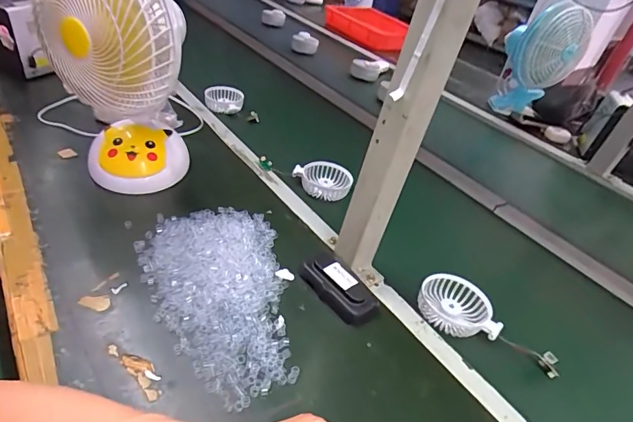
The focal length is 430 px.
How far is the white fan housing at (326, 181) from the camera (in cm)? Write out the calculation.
Edges: (292, 171), (350, 188)
Actual span ≈ 11.2 cm
Span in pixels = sqrt((350 - 292)^2 + (188 - 171)^2) = 60 px
Distance from the camera = focal length * actual span / span in pixels = 430 * 11.2 / 60 = 80.3 cm
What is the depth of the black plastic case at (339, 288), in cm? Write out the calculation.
Edges: (308, 258), (370, 320)
Actual span ≈ 10.9 cm
Span in pixels = sqrt((370 - 308)^2 + (320 - 258)^2) = 88 px
Distance from the camera = focal length * actual span / span in pixels = 430 * 10.9 / 88 = 53.3 cm
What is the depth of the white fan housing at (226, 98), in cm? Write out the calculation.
Edges: (204, 99), (244, 99)
Actual span ≈ 9.3 cm
Span in pixels = 244 - 204 = 40 px
Distance from the camera = focal length * actual span / span in pixels = 430 * 9.3 / 40 = 100.0 cm
